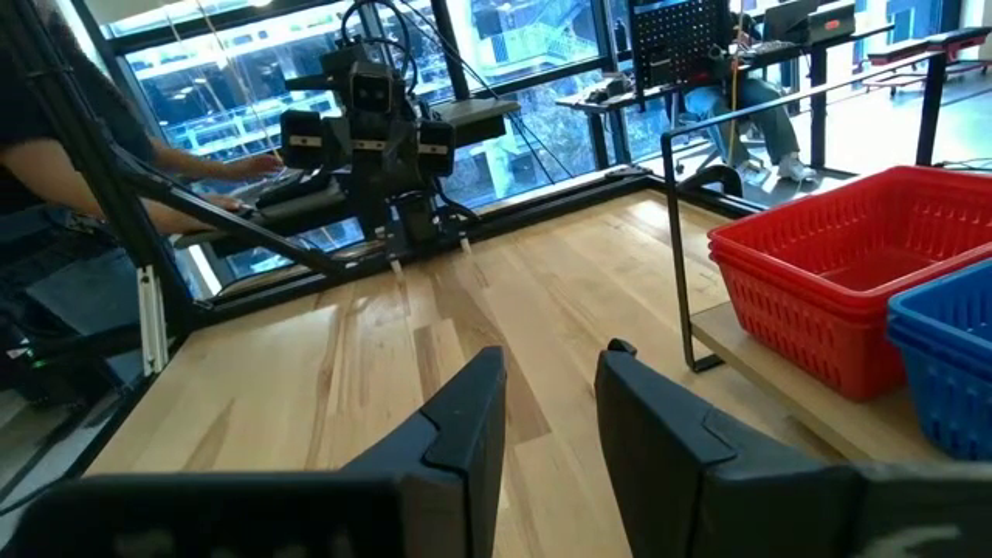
Question: Range to the red basket @ <825, 254> (meters)? Just the number.
Answer: 0.335

Question: Where's the blue basket @ <941, 310> relative to the claw, left or right?
Answer: right

Question: Give the along-axis distance from the fingertip plane to the blue basket @ <941, 310>. (Unit: meters) Just the number.
Answer: 0.099

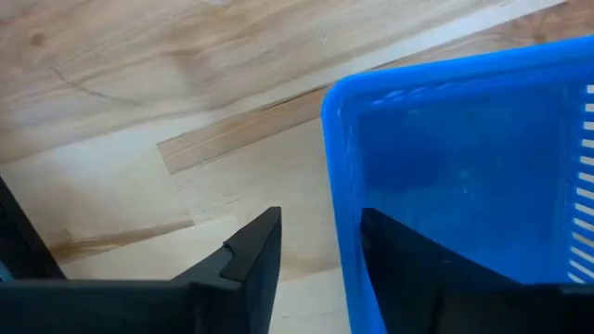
Question: Range to the blue basket @ <458, 135> (meters)? Just the number.
Answer: 0.135

Question: Where's the blue basket @ <458, 135> relative to the claw, left or right?
Answer: right

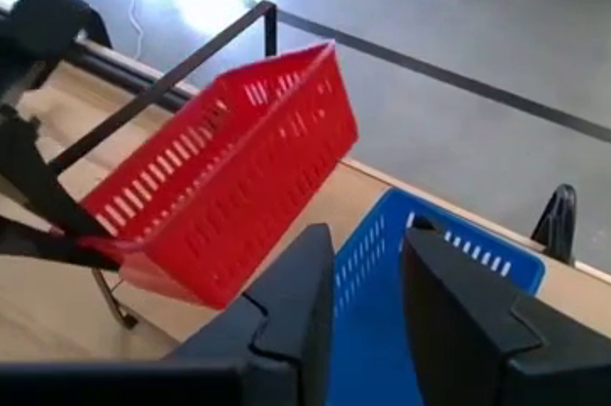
Question: Range to the red basket @ <200, 200> (meters)? Just the number.
Answer: 0.231

Question: Where's the blue basket @ <373, 396> relative to the claw, left or right?
Answer: right

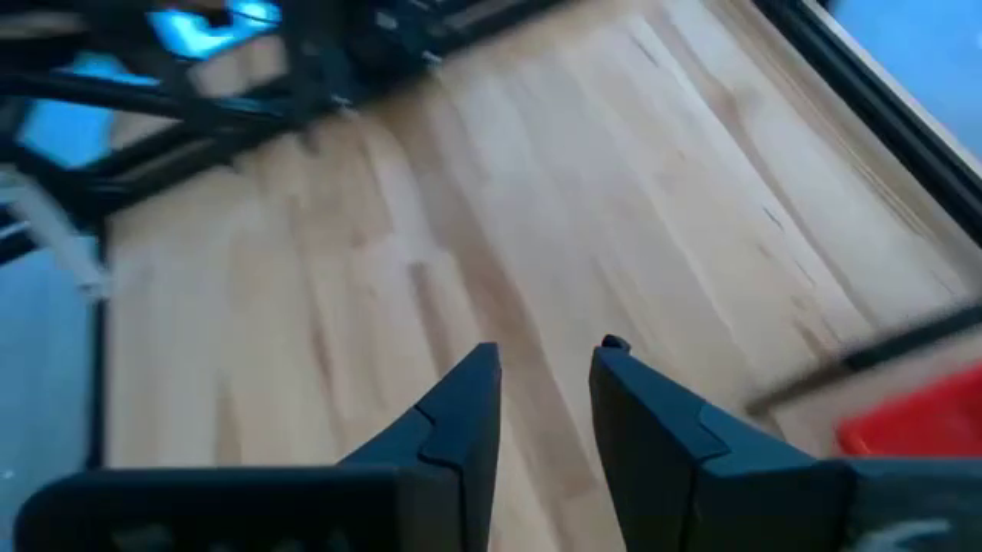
Question: Range to the red basket @ <925, 423> (meters)? Just the number.
Answer: 0.297

Question: Where's the red basket @ <925, 423> relative to the claw, left or right?
Answer: right

